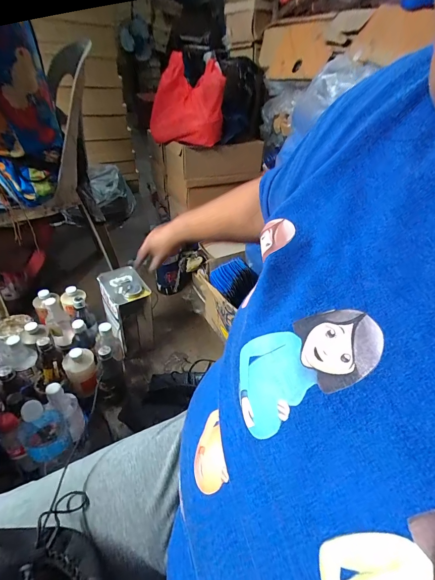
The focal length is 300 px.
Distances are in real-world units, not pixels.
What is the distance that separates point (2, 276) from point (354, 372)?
1.19 meters

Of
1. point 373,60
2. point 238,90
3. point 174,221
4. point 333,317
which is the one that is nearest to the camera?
point 333,317

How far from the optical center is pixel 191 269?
3.494ft

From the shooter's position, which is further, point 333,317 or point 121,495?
point 121,495

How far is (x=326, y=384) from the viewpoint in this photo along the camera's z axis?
0.15m

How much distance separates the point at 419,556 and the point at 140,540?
24.1 cm

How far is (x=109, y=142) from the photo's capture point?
1.66 m

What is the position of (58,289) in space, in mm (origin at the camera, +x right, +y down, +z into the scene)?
(-603, -1, 1152)

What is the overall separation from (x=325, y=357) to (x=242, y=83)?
113.2 cm

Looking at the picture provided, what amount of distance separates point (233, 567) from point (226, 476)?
42 mm

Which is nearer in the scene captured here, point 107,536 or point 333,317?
point 333,317

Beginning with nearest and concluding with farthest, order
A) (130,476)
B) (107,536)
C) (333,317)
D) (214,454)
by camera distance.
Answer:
(333,317), (214,454), (107,536), (130,476)

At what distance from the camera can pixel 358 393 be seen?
5.76 inches

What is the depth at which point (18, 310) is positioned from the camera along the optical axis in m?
1.12

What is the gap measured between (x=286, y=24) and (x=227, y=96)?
24.8 centimetres

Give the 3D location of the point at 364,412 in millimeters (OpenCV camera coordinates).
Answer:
(68, 57, 141)

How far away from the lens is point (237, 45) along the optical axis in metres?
1.06

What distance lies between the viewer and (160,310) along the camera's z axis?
1113mm

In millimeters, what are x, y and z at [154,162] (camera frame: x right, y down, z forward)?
(-275, -553, 1317)

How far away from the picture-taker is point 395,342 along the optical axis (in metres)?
0.15

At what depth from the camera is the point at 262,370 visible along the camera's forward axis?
17.2 cm

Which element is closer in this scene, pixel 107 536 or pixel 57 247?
pixel 107 536

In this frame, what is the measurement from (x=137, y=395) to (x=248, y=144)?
2.925 feet
